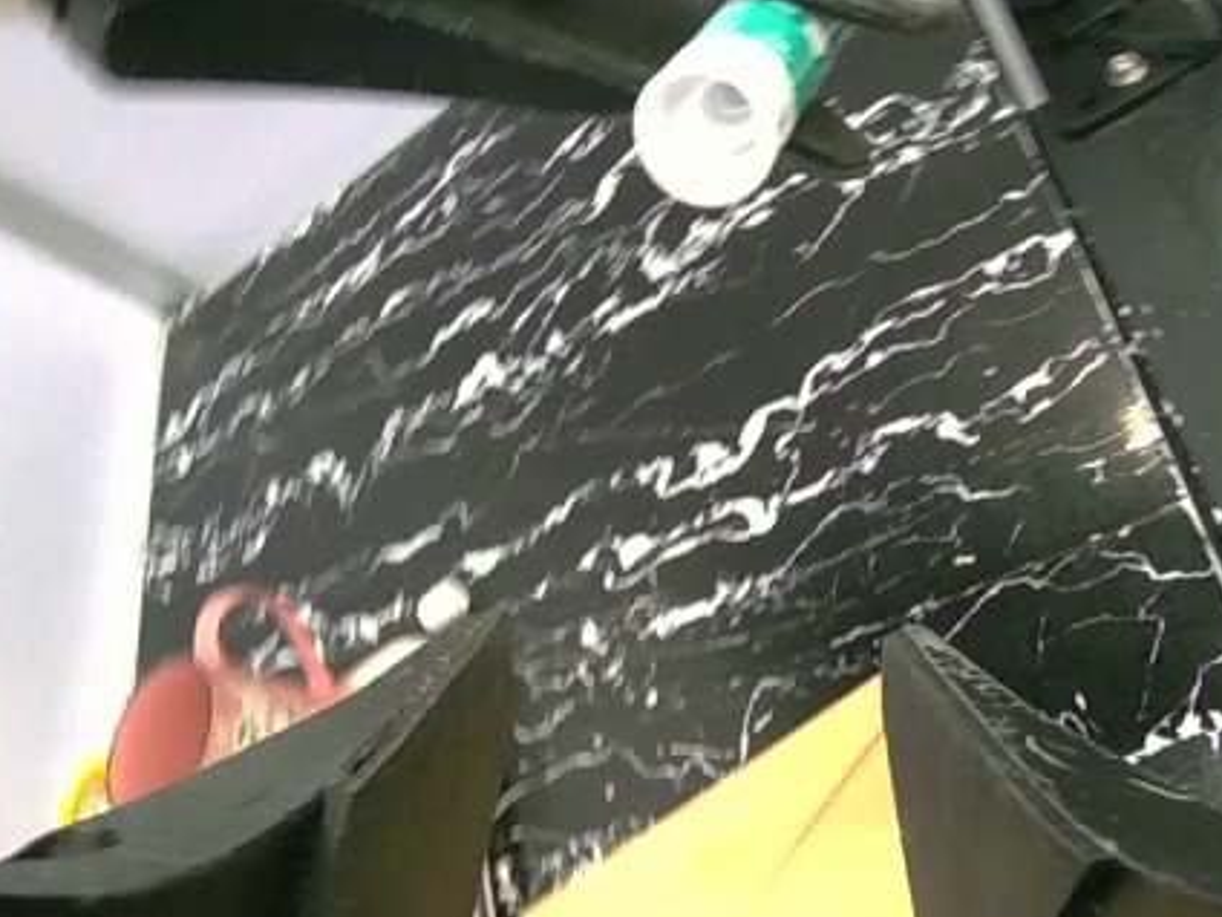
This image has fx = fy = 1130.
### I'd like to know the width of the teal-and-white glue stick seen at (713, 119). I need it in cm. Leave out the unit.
1.9

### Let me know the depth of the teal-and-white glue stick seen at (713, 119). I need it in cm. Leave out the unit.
15.0

